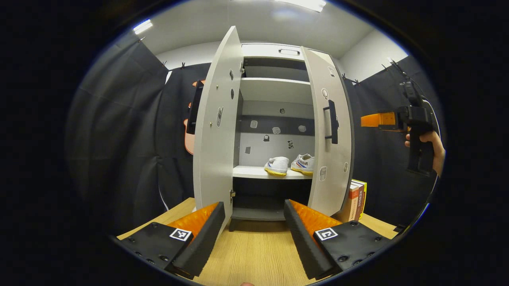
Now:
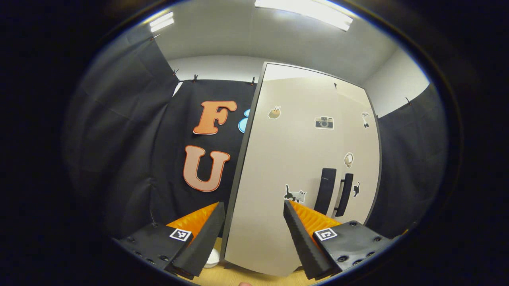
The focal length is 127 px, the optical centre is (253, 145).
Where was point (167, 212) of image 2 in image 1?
[174, 187]
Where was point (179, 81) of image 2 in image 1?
[169, 70]
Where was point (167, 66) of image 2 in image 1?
[156, 60]
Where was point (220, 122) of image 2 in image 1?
hidden
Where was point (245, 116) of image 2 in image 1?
hidden
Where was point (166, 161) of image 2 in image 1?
[168, 139]
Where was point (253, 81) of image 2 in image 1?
hidden
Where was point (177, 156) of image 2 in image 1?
[178, 133]
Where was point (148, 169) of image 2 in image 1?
[153, 149]
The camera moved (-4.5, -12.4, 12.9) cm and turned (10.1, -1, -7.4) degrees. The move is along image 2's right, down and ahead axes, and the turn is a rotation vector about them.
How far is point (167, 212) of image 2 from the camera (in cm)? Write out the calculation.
In image 1: (174, 187)
Lens distortion: too large to triangulate
Depth by eye ≈ 68.9 cm
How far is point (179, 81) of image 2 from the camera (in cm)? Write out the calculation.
In image 1: (169, 70)
Lens distortion: too large to triangulate
Depth by eye ≈ 102.7 cm
